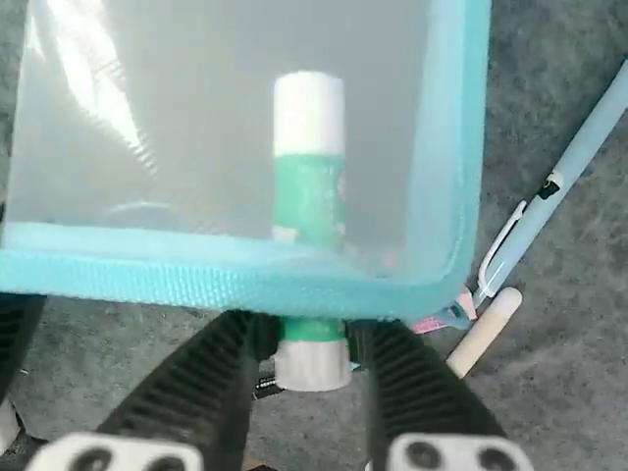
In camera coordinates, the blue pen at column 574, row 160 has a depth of 0.206 m.
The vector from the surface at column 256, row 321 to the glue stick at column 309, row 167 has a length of 0.042 m.
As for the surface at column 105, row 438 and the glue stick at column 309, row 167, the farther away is the glue stick at column 309, row 167.
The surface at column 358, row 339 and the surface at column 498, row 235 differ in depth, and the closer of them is the surface at column 358, row 339.
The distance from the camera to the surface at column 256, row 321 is 0.110 m.
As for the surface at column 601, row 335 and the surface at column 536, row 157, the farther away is the surface at column 601, row 335.
